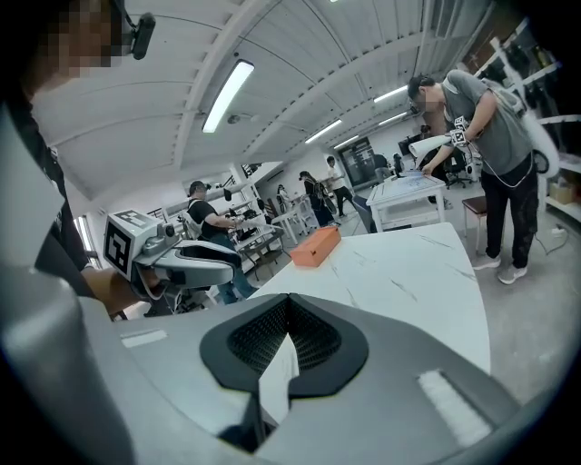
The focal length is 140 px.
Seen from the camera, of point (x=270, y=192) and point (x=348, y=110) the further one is point (x=270, y=192).
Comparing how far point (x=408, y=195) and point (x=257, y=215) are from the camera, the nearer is point (x=408, y=195).
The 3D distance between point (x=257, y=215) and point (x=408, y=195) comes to 3.00 m.
